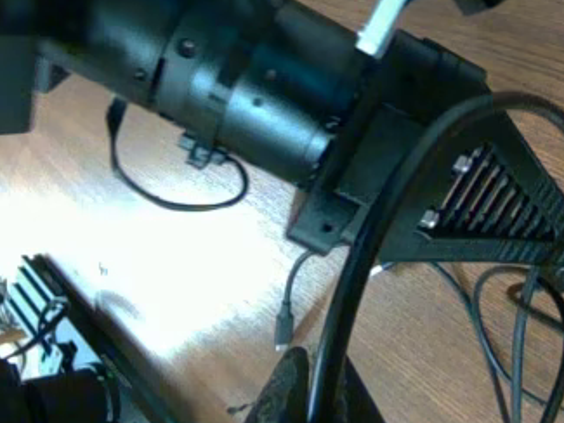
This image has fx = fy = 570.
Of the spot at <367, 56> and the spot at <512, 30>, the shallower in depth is the spot at <367, 56>.
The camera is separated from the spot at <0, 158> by 69.9 centimetres.
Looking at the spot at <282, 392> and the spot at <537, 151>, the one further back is the spot at <537, 151>.
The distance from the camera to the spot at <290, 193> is 40.8 centimetres.
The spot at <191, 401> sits 46.5 centimetres from the camera.
